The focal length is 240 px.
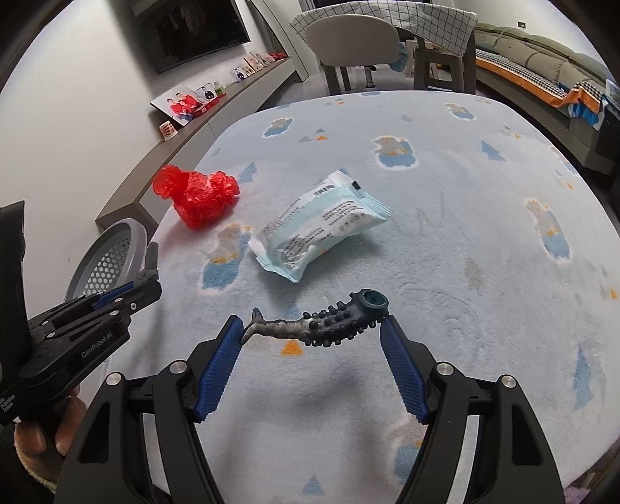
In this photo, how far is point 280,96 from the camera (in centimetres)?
203.3

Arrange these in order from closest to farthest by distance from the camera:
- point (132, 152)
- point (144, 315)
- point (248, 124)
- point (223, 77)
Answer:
1. point (144, 315)
2. point (248, 124)
3. point (132, 152)
4. point (223, 77)

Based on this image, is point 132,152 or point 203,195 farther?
point 132,152

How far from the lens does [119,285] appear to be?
0.740 ft

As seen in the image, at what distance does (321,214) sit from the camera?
179 mm

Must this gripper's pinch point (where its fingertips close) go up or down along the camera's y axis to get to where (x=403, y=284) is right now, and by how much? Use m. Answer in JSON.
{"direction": "up", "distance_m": 0.021}

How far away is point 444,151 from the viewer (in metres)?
0.251

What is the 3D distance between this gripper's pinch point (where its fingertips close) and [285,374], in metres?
0.051

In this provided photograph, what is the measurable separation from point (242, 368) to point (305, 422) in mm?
62

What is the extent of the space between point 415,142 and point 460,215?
0.144 meters

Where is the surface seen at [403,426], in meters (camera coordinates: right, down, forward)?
(0.057, 0.101, 0.116)

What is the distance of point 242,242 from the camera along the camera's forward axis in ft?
0.774

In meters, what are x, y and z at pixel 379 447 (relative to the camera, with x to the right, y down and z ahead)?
(0.042, 0.114, 0.111)

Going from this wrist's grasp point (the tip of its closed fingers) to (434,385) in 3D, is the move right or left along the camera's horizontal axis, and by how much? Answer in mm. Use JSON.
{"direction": "right", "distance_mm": 41}

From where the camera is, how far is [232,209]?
10.72 inches

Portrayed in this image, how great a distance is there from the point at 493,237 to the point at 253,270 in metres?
0.224

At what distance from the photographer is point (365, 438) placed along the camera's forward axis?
0.385 feet

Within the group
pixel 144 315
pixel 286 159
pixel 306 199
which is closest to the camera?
pixel 306 199

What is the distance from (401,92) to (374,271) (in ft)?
1.559

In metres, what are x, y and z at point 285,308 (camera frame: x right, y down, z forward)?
(-0.020, 0.034, 0.183)

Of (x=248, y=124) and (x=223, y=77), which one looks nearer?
(x=248, y=124)

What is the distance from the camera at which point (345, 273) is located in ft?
0.619

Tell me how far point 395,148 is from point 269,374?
29.4 cm

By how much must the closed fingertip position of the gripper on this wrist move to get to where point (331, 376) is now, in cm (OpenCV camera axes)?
(1.3, 3.8, 1.7)

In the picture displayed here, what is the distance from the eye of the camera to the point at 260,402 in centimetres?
14.5

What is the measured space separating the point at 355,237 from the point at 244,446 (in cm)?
19.2

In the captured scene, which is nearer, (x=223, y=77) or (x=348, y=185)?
(x=348, y=185)
